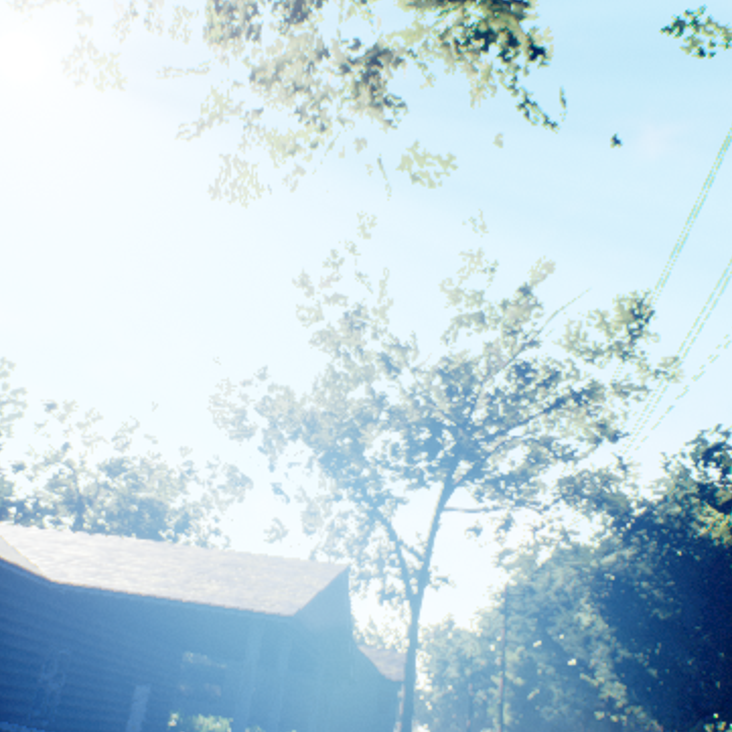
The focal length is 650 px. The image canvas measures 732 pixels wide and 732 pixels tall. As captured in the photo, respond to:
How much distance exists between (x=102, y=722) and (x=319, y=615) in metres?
6.06

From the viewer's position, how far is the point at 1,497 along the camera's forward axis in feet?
146

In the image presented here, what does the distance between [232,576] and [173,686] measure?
364 inches

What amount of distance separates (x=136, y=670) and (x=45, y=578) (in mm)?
7791

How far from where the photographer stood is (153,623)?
13765mm

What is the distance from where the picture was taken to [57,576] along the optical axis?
10402 millimetres

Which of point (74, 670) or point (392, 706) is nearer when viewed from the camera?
point (74, 670)

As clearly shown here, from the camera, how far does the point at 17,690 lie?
1098 cm

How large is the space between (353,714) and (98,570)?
33.6m

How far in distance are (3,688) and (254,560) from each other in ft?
19.8

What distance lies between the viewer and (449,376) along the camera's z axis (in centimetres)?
2648

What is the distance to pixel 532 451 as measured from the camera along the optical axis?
2911 cm

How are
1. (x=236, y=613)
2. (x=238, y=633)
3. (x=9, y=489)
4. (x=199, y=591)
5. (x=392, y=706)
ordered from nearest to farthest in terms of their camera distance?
(x=236, y=613) < (x=199, y=591) < (x=238, y=633) < (x=392, y=706) < (x=9, y=489)

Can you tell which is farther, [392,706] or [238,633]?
[392,706]

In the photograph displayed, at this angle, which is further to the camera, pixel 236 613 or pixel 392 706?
pixel 392 706

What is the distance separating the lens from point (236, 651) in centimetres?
1680

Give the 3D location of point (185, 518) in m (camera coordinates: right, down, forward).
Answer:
(-16.96, 14.28, 56.97)

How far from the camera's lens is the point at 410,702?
2660 centimetres

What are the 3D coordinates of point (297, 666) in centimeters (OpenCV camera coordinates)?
(-205, 878, 1773)

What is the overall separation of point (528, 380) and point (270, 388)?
40.8 feet

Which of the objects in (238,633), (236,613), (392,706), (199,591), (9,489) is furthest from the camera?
(9,489)

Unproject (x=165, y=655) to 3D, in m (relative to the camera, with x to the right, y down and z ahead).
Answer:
(-6.11, 8.83, 17.94)

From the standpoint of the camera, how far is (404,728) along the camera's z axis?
26.1 meters
